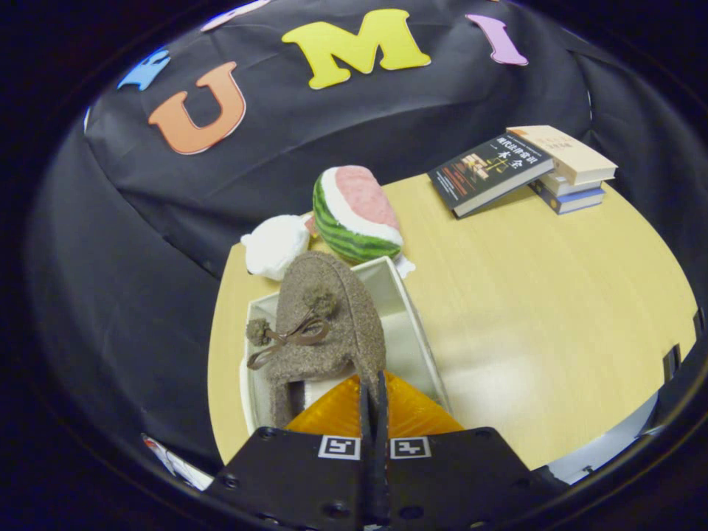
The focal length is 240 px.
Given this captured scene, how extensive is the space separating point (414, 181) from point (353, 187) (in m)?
0.270

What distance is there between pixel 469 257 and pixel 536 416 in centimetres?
33.4

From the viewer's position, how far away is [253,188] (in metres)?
0.695

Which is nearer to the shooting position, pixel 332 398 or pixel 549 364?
pixel 332 398

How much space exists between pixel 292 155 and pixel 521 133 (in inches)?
25.80

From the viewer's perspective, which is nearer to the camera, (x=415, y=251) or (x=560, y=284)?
(x=560, y=284)

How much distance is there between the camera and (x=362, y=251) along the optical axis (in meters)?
0.393

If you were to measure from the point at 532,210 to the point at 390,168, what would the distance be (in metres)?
0.460

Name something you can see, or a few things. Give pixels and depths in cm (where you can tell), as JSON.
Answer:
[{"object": "brown fuzzy slipper-style shoe", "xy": [325, 324]}, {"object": "open white storage box", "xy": [414, 339]}, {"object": "watermelon-slice plush", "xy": [354, 214], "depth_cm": 38.4}, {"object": "light wooden table", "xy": [554, 294], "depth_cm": 27.8}, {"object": "white plush", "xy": [273, 247], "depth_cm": 45.9}]

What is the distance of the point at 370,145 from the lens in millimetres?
632

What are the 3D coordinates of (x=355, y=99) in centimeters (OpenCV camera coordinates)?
(-1.8, -53.8, 50.9)

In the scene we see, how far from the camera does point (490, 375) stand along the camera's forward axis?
0.252 m

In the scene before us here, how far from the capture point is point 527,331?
0.870 ft

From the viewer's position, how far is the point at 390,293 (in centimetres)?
30.0

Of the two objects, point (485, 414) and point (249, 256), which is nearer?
point (485, 414)

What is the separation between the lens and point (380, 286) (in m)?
0.282

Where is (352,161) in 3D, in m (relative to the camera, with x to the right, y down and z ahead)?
(-0.012, -0.367, 0.673)

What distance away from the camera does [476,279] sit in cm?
36.0
